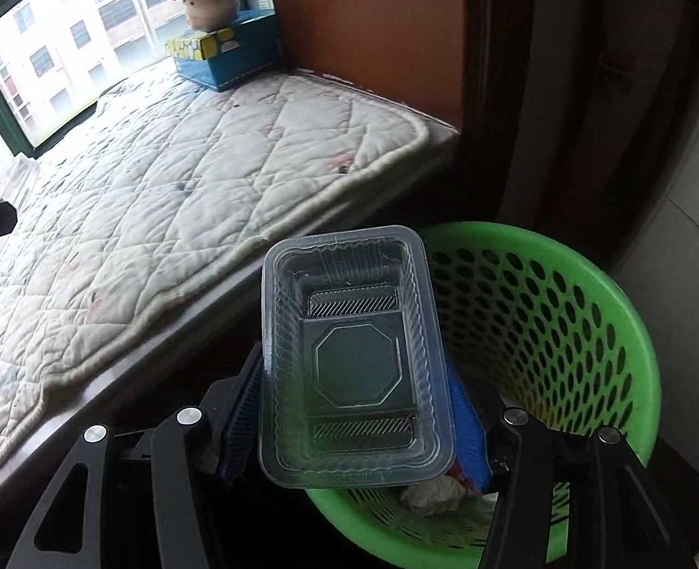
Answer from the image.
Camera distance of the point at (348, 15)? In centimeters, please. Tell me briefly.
About 25.4cm from the camera.

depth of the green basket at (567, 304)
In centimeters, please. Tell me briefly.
About 25.1cm.

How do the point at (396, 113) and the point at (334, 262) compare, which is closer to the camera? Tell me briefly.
The nearer one is the point at (334, 262).

